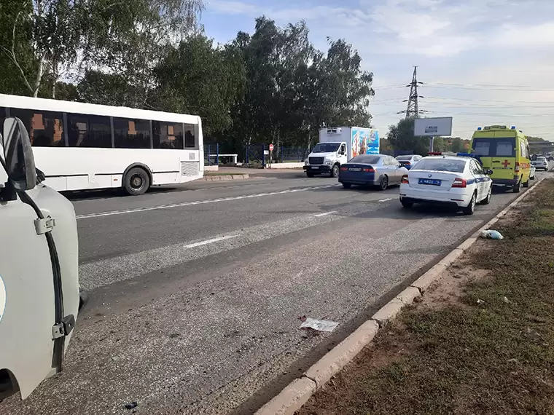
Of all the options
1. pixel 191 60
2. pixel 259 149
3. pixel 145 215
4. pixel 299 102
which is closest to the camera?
pixel 145 215

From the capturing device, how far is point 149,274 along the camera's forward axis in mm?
5820

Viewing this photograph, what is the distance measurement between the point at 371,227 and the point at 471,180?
12.5ft

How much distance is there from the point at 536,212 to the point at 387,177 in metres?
7.52

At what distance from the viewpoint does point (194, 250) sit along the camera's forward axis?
712 cm

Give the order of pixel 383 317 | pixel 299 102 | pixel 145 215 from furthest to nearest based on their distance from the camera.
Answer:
pixel 299 102
pixel 145 215
pixel 383 317

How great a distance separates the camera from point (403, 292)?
193 inches

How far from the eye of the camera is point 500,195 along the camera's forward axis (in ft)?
56.7

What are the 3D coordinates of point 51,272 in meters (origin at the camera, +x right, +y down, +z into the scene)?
(-1.24, 0.36, 2.38)

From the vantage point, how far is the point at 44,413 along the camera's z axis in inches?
110

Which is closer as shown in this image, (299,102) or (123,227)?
(123,227)

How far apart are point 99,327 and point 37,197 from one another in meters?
2.01

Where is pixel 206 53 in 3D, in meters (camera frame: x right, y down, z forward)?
(-4.72, -10.35, 29.16)

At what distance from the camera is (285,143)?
53.2 meters

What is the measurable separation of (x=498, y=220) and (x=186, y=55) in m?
23.5

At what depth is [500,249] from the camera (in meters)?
7.02

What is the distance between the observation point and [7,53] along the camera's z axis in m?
20.9

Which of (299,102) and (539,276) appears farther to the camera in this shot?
(299,102)

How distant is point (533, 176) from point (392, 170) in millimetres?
15537

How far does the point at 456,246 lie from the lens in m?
7.70

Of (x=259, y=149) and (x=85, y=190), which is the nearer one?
(x=85, y=190)

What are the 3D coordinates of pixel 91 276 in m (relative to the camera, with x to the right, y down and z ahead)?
(-2.42, 0.90, 5.67)

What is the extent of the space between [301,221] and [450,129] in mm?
46187
